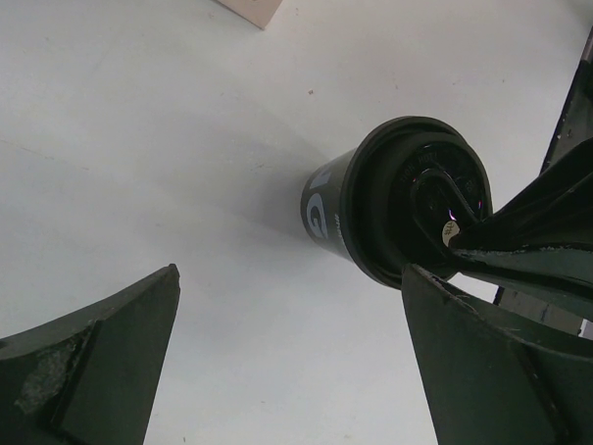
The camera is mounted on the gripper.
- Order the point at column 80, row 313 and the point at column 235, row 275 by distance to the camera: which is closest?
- The point at column 80, row 313.
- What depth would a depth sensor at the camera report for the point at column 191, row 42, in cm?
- 25.6cm.
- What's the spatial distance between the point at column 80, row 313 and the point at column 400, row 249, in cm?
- 14.1cm.
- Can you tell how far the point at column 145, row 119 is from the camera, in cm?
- 24.3cm.
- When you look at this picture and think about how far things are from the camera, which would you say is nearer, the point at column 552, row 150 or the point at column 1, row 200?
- The point at column 1, row 200.
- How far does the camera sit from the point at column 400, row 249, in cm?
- 18.9cm.
